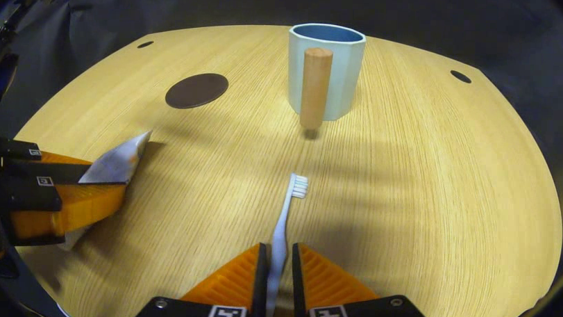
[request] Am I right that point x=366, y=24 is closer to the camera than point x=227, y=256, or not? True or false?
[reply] False.
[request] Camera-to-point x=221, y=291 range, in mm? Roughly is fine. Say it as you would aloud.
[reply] Eighty-six millimetres.
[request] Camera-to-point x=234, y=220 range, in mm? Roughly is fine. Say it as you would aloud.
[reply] One hundred sixty-two millimetres.
